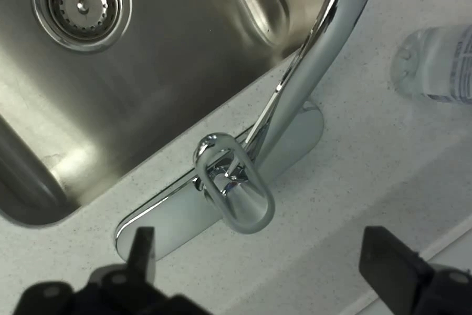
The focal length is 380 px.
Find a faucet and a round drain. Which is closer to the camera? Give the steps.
Faucet: pixel (240, 163), depth ≈ 27.2 cm
Round drain: pixel (83, 24), depth ≈ 48.0 cm
Comparison: 27.2 < 48.0
Closer: faucet
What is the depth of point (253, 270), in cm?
44.7
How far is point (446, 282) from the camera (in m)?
0.113
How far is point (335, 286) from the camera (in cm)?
47.9
